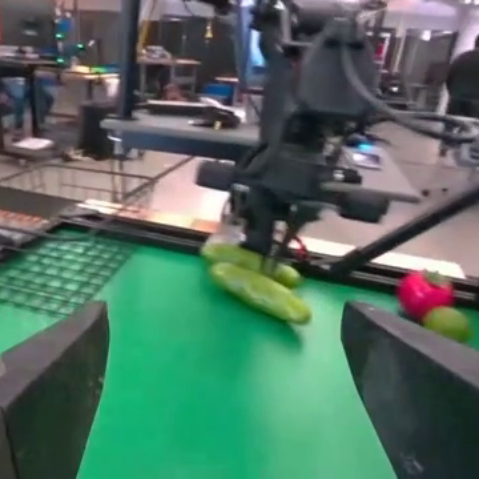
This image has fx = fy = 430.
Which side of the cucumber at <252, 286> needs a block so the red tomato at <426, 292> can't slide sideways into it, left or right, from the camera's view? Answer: Right
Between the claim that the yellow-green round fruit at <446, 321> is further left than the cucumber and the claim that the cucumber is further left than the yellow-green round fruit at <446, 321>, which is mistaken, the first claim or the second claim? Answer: The first claim
